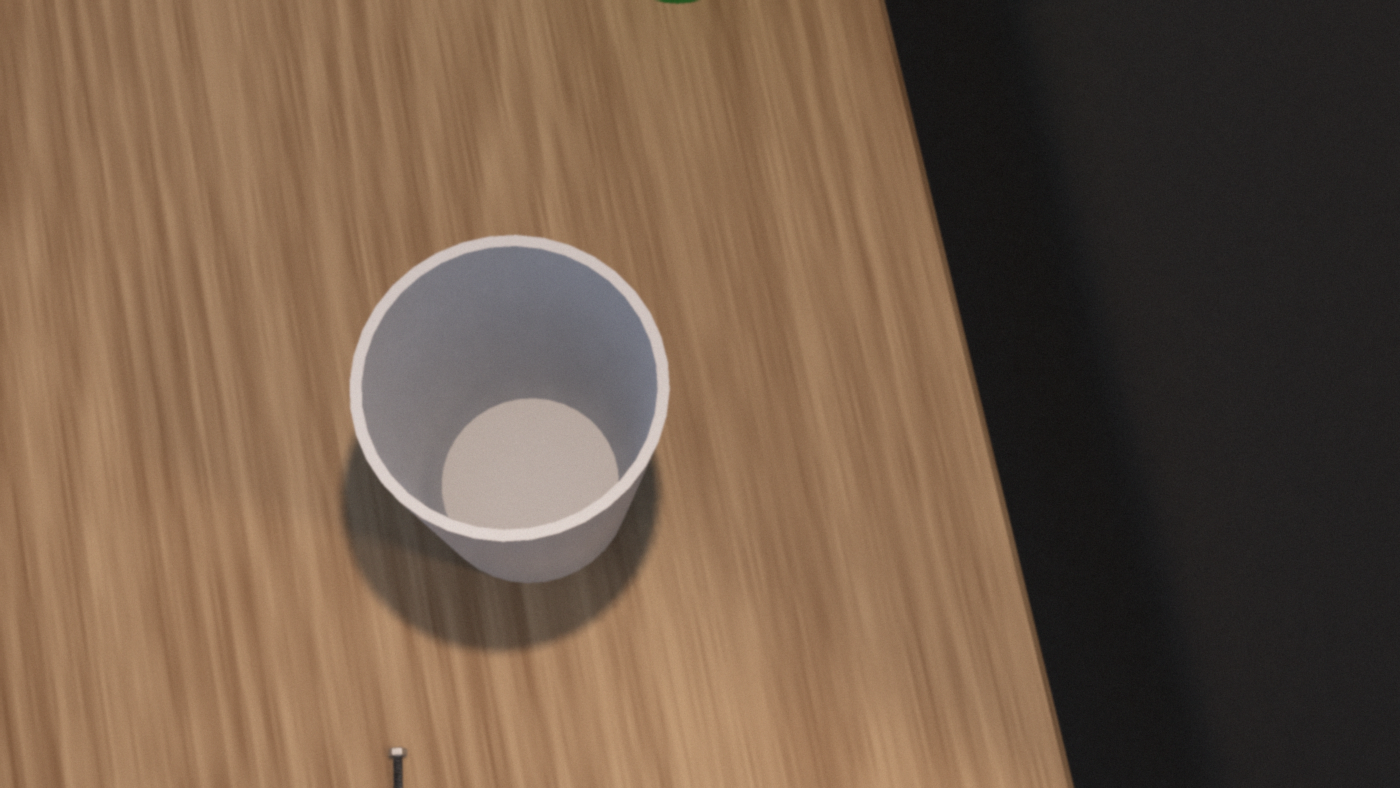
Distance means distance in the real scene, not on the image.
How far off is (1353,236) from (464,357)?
29.1 cm

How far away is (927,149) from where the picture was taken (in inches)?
42.88

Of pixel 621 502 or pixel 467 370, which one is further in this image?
pixel 467 370

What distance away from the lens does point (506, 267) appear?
73.9 cm

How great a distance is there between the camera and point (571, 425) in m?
0.82

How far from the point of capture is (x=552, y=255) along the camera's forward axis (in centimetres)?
73.0

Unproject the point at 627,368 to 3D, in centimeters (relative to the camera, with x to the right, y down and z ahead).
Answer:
(-2.0, -0.7, 75.7)

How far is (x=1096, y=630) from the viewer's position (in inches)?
36.64

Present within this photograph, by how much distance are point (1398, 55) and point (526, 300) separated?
29.9cm

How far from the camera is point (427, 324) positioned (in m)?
0.75

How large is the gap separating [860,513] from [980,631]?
0.05 metres

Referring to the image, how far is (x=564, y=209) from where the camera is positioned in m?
0.84

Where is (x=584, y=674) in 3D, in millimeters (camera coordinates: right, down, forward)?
(-33, 80, 800)

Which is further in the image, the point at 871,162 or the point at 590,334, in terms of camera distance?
the point at 871,162

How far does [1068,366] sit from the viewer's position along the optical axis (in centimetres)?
89.2

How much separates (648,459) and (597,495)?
0.332 feet

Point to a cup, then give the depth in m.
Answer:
[512, 401], 0.819 m

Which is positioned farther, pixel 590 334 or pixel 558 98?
pixel 558 98
